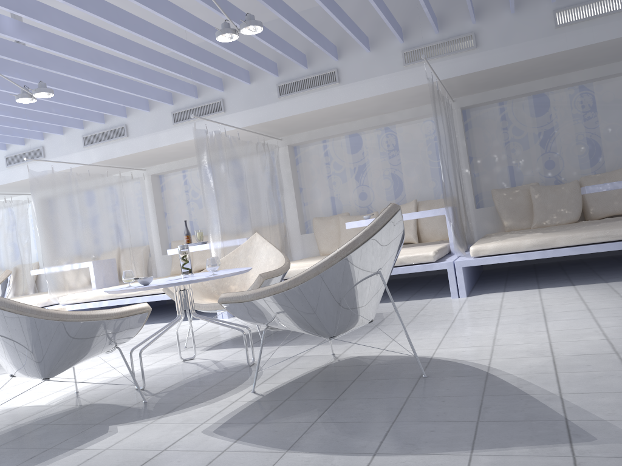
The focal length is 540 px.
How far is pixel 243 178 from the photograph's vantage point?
583 cm

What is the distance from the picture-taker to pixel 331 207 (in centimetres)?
704

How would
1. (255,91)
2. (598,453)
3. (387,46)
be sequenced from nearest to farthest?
(598,453)
(387,46)
(255,91)

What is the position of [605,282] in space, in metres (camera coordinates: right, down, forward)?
(2.22, 0.37, 4.06)

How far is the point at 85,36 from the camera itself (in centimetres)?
423

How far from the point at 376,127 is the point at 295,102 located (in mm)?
1270

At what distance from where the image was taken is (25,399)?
2.97m

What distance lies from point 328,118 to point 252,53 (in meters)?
1.27

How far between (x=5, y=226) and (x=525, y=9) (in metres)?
7.53

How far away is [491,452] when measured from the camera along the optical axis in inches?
58.7

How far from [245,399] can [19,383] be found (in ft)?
6.42

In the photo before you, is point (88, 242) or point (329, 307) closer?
point (329, 307)

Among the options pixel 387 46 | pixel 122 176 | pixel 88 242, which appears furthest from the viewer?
pixel 122 176

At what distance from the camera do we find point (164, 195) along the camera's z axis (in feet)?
26.2

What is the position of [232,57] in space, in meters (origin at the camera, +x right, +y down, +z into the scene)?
(-0.89, -1.99, 6.12)

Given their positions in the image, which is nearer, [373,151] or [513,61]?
[513,61]

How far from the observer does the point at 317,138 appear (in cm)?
685

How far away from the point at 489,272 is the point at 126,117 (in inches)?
185

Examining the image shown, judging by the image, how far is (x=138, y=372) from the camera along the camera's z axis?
325 centimetres

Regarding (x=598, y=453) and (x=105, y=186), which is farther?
(x=105, y=186)

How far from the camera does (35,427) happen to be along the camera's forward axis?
2.40m

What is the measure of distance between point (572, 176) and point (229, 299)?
196 inches

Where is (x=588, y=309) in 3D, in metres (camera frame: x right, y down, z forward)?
(1.64, 0.45, 3.19)
